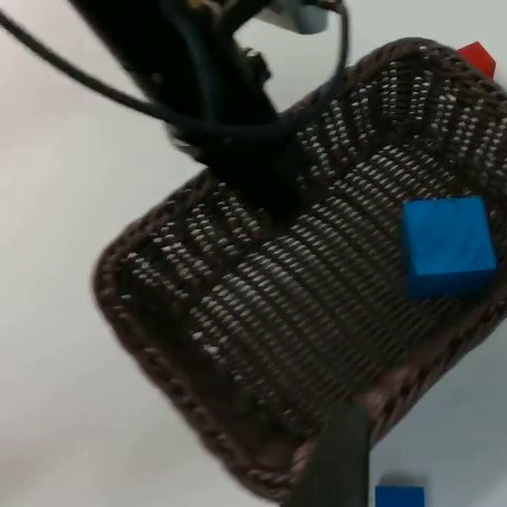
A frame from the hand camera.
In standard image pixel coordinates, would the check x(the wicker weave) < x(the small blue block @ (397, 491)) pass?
yes

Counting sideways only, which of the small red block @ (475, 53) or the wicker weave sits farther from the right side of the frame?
the wicker weave

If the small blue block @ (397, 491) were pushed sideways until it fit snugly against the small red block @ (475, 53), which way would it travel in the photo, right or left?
right

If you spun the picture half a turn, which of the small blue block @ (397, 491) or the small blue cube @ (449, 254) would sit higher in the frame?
the small blue block

